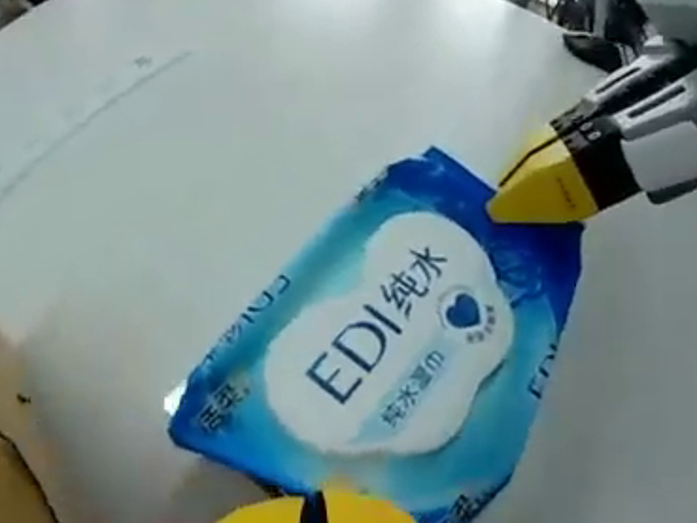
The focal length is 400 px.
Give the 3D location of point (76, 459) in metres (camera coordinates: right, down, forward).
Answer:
(-0.126, 0.088, 0.136)

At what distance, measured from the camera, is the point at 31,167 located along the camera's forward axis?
0.772 feet

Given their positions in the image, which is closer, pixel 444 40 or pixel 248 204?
pixel 248 204

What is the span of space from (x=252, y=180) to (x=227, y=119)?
0.221 ft

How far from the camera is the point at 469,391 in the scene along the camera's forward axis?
13.8cm

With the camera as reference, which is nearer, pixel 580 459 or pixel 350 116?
pixel 580 459

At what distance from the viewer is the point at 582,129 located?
0.431 ft

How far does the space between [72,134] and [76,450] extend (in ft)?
0.80

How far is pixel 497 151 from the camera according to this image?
0.875ft

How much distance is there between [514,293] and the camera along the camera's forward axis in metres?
0.16

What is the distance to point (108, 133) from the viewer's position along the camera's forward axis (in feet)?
0.83

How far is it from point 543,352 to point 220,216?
0.582ft

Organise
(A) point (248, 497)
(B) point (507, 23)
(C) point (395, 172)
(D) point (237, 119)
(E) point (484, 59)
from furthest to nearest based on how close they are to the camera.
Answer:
(B) point (507, 23)
(E) point (484, 59)
(D) point (237, 119)
(C) point (395, 172)
(A) point (248, 497)

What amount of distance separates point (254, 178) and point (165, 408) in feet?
0.46

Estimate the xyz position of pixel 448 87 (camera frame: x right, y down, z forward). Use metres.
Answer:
(0.085, -0.147, 0.307)

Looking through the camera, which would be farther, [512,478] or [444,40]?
[444,40]

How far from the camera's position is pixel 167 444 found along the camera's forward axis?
5.79 inches

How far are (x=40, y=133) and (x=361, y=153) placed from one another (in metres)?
0.28

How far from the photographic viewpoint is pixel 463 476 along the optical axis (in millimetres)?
122

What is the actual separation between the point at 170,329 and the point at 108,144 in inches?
6.58

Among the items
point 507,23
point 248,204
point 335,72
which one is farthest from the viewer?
point 507,23

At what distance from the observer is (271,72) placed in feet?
0.98

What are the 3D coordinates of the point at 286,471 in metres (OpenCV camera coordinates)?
(-0.019, 0.067, 0.114)
